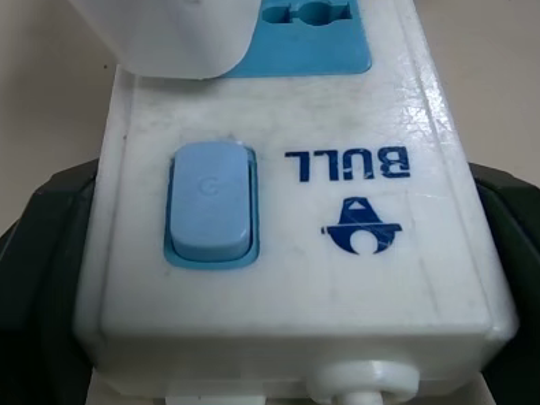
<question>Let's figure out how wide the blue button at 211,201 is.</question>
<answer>~11 mm</answer>
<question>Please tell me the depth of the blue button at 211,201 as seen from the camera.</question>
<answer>~73 mm</answer>
